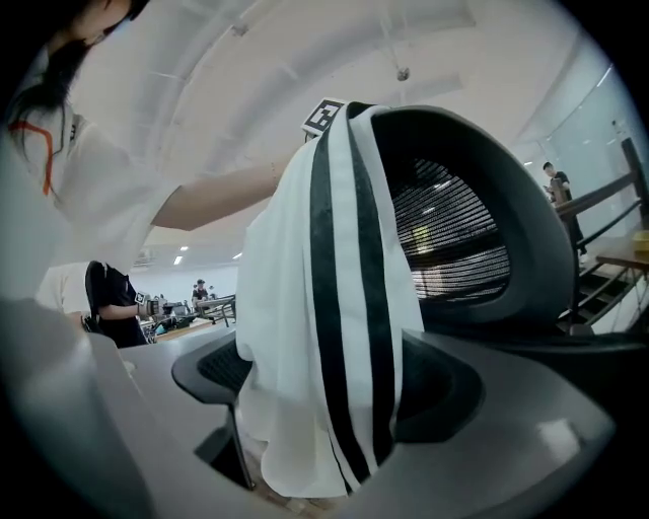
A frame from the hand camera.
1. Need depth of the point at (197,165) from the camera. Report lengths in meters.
1.93
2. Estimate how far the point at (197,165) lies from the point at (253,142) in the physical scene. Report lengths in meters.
1.06
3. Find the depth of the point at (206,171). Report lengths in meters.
2.15
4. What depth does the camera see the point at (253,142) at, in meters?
2.03
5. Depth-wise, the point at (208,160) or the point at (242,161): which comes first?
point at (208,160)
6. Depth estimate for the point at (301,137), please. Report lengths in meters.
2.24
